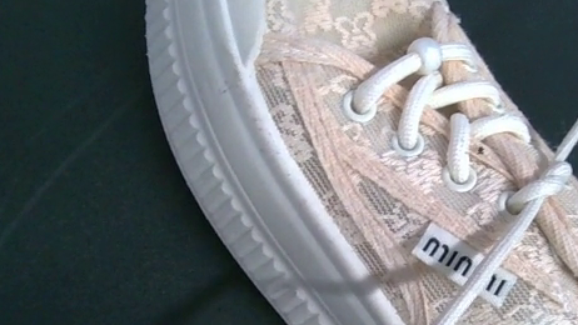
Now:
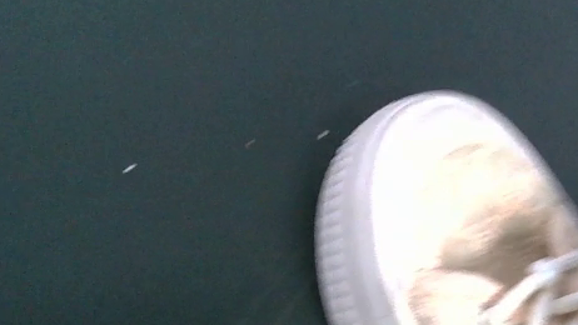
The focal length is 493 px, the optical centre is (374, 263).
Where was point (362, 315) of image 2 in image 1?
[197, 94]
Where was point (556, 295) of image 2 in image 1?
[436, 82]
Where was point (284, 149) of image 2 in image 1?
out of view
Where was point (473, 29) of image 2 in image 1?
out of view
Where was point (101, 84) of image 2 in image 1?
out of view
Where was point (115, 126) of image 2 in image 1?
out of view
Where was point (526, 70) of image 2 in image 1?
out of view
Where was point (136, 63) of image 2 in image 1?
out of view
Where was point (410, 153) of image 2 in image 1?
out of view
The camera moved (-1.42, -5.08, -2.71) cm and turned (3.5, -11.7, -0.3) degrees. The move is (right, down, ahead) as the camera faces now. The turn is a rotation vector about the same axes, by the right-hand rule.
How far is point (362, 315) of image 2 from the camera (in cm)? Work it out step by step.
In image 1: (197, 94)
Lens distortion: small
Corrected for the turn = (197, 94) rotated by (-3.5, 11.7, 0.3) degrees = (307, 134)
Disparity in y = 134 - 315 = -181 px
Pixels from centre = 134 - 263 = -129 px
Depth = (focal length * move down - pixels from centre * move ahead) / disparity = (493 * (-5.08) - (-129) * (-2.71)) / (-181) = (-2504.44 - 349.59) / (-181) = -2854.03 / (-181) = 15.8 cm
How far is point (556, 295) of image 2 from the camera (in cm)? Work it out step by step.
In image 1: (436, 82)
Lens distortion: small
Corrected for the turn = (436, 82) rotated by (-3.5, 11.7, 0.3) degrees = (541, 108)
Disparity in y = 108 - 295 = -187 px
Pixels from centre = 108 - 263 = -155 px
Depth = (focal length * move down - pixels from centre * move ahead) / disparity = (493 * (-5.08) - (-155) * (-2.71)) / (-187) = (-2504.44 - 420.05) / (-187) = -2924.49 / (-187) = 15.6 cm
